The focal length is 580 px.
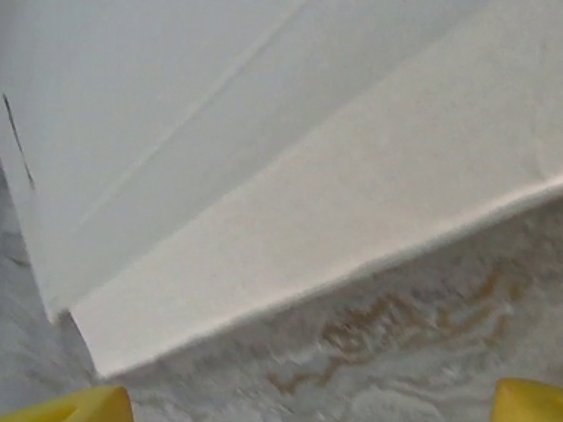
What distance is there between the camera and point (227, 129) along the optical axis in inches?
6.03

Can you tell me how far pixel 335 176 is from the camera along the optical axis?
128 mm

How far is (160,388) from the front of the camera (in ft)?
0.652

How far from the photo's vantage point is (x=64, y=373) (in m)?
0.262

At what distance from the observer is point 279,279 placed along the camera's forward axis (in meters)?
0.146

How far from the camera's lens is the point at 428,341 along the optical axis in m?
0.116

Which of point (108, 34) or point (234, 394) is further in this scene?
point (108, 34)

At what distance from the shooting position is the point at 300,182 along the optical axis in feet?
0.447

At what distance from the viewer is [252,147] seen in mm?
147

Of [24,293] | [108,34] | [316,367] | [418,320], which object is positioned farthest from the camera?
[24,293]

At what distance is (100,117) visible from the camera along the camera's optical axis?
20.1cm

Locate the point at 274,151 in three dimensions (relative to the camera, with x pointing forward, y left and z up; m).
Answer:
(0.141, 0.002, 0.014)

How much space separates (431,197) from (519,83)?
27 mm

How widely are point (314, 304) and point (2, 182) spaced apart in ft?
0.703

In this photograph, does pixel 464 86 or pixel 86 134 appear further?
pixel 86 134

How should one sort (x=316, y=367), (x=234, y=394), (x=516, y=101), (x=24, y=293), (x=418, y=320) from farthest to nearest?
1. (x=24, y=293)
2. (x=234, y=394)
3. (x=316, y=367)
4. (x=418, y=320)
5. (x=516, y=101)

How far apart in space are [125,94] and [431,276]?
12.1cm

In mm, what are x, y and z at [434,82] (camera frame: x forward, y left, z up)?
(107, -29, 24)

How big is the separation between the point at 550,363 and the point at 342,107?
6.4 centimetres

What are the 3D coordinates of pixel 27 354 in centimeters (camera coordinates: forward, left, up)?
(29.5, 12.6, -7.2)

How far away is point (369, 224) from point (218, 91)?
0.192 feet

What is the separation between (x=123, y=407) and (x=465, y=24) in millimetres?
87
